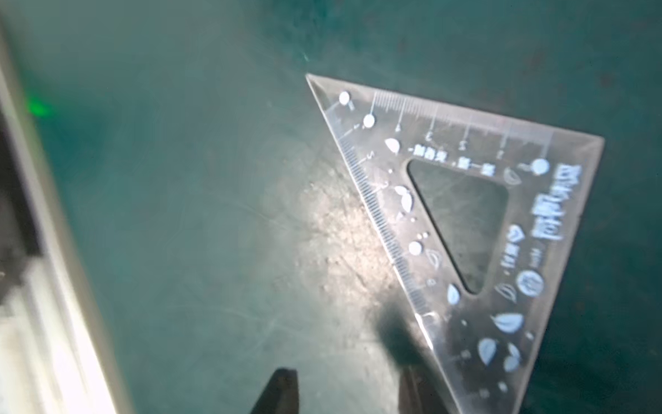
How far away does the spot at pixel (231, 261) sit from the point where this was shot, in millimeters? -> 146 millimeters
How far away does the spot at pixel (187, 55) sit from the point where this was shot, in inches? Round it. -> 6 inches
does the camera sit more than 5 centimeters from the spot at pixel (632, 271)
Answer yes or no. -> yes
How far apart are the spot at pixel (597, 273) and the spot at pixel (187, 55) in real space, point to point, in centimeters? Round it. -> 16 centimeters
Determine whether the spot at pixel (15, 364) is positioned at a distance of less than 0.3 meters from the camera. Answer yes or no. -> yes
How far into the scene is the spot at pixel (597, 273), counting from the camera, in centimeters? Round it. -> 11 centimeters
